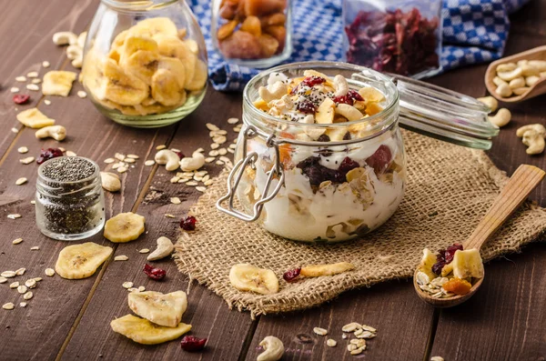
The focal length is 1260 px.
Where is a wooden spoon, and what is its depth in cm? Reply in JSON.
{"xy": [491, 225], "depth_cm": 81.5}
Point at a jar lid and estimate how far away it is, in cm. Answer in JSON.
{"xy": [444, 114], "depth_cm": 87.1}
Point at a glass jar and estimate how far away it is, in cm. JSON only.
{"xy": [339, 160], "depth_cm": 77.2}
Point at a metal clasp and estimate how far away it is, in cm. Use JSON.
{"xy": [239, 175], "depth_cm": 78.4}
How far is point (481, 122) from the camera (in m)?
0.874
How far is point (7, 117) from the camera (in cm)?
98.4
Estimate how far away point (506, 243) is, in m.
0.807
